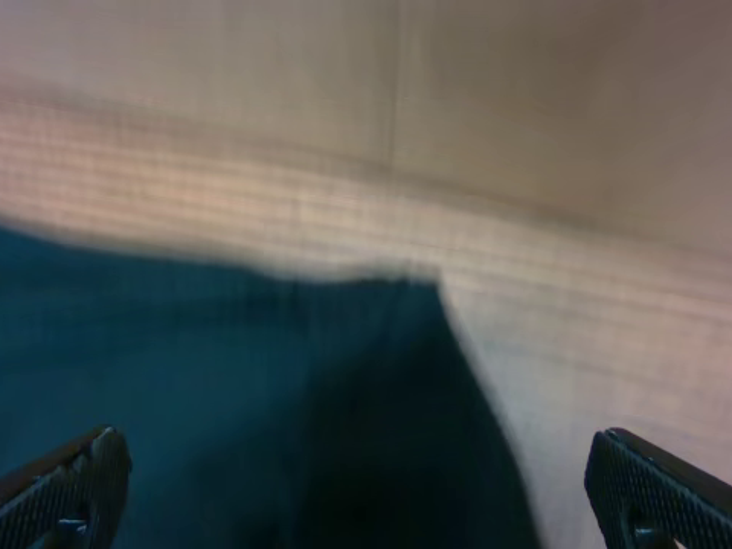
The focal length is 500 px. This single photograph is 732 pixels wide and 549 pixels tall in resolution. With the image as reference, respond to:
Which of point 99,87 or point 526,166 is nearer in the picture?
point 526,166

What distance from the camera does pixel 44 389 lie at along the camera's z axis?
0.18 metres

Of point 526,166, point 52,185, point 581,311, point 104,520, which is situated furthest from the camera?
point 52,185

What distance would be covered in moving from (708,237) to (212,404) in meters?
0.19

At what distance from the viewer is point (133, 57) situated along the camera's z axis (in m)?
0.18

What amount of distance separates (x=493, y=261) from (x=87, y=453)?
0.524 feet

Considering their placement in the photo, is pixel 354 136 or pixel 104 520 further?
pixel 354 136

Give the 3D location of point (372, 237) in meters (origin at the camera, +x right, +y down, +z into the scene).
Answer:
(0.003, -0.016, 0.206)

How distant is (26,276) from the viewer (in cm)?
19.9

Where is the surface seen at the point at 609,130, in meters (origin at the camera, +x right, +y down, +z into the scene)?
(0.073, -0.043, 0.148)

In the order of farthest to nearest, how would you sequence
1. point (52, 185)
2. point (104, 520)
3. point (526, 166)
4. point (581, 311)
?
point (52, 185) > point (581, 311) > point (526, 166) > point (104, 520)

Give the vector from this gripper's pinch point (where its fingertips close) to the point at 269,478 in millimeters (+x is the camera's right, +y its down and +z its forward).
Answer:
(-32, 37, 79)

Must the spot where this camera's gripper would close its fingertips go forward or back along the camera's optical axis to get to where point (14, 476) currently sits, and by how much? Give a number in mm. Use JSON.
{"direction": "back", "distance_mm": 25}

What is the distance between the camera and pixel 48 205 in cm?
21.1

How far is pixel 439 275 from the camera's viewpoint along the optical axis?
7.87 inches

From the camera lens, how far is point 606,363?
188mm

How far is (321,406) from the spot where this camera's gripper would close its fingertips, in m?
0.09

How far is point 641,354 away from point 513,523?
80mm

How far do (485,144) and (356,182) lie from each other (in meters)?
0.06

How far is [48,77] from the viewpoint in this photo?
0.21 m

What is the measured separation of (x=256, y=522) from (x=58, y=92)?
0.20m

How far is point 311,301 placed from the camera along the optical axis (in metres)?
0.20

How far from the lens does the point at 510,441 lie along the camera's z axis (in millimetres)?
178

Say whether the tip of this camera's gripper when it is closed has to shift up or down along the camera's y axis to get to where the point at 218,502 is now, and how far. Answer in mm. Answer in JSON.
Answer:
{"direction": "down", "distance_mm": 45}

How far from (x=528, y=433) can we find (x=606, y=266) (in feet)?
0.25

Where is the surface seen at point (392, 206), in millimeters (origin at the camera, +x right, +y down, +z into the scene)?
(11, -29, 210)
